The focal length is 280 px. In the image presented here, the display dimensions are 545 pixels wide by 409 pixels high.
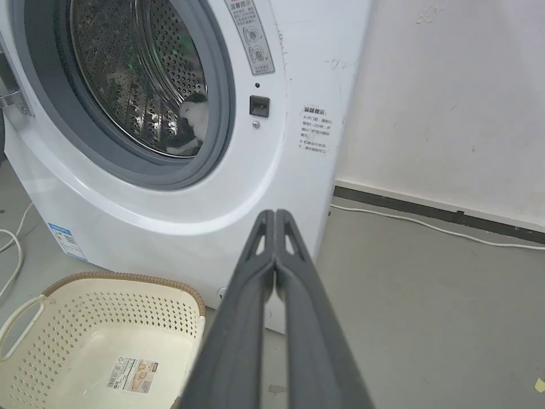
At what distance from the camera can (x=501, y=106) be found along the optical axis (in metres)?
0.69

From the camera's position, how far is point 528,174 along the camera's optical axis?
74.6cm

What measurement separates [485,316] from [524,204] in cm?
35.9

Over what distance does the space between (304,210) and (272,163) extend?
2.91 inches

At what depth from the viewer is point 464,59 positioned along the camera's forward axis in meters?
0.66

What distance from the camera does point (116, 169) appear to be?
48.2 centimetres

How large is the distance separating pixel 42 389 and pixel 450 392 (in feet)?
2.54

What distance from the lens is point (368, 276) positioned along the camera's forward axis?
2.431 ft

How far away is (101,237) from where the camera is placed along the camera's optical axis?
0.58 m

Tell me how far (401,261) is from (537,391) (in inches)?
15.30

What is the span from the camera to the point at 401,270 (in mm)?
763

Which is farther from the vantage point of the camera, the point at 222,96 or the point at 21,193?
the point at 21,193

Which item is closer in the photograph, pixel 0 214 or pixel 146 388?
pixel 146 388

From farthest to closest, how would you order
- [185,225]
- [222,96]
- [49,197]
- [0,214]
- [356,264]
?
1. [0,214]
2. [356,264]
3. [49,197]
4. [185,225]
5. [222,96]

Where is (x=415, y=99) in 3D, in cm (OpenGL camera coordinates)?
(37.0, 27.3, -74.2)

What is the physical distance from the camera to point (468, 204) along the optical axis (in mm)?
837

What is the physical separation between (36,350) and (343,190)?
877 mm

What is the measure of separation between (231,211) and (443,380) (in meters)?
0.56

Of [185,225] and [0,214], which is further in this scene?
[0,214]

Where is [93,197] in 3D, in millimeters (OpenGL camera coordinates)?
(-339, 14, -532)

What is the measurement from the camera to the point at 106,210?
52.7 centimetres

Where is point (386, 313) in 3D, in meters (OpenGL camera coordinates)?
(0.278, -0.263, -0.660)

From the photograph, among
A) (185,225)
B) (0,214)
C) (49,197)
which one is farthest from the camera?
(0,214)
